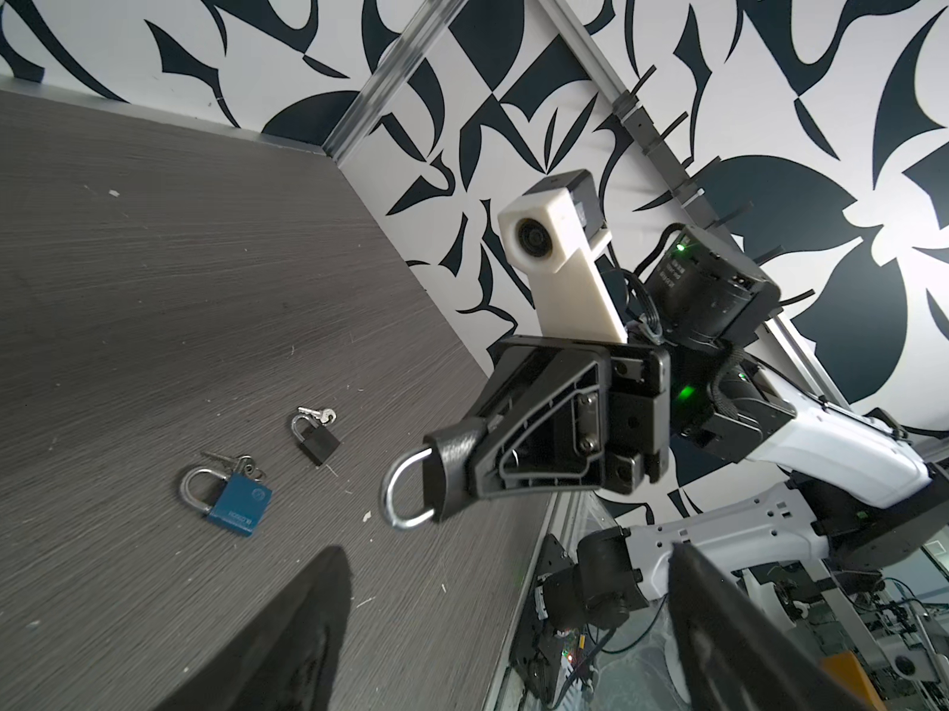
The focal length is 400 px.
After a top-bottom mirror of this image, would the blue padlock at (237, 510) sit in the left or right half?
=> Left.
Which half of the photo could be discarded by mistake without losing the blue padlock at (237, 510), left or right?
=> Right.
